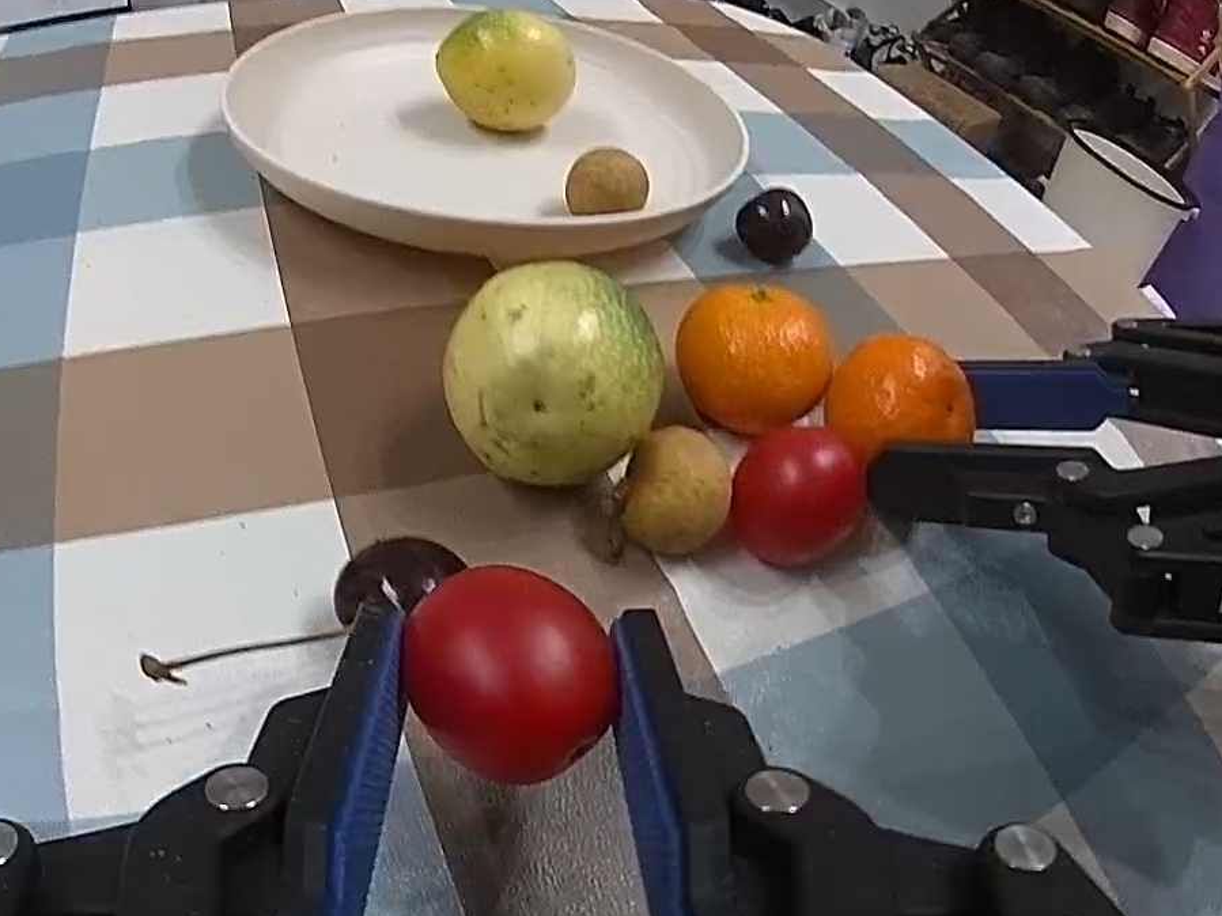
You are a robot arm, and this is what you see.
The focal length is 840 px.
### Is the red tomato at x=511, y=674 too wide for the fingers, given they open to 0.68 inches?
yes

### The small brown fruit at x=609, y=177: which way does the cream plate at x=337, y=109 have to move to get there, right or left?
right

### Judging by depth from the camera, is the small brown fruit at x=609, y=177 farther or closer than the dark cherry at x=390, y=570?
farther

### Taking the dark cherry as the fixed target, in which direction, right or left, must the small brown fruit at x=609, y=177 travel within the frame?
left

### To get to the small brown fruit at x=609, y=177, what vertical direction in the photo does the red tomato at x=511, y=674 need to move in?
up

### How should the dark cherry at x=390, y=570 be displaced, using the camera's left/right, up/down and forward/back directions, so that it sits where the red tomato at x=511, y=674 is?
right 0.9 inches; down 0.2 inches; back 1.8 inches

### To drag the red tomato at x=511, y=674 across to the cream plate at x=337, y=109, does it go up or down in the image?
up

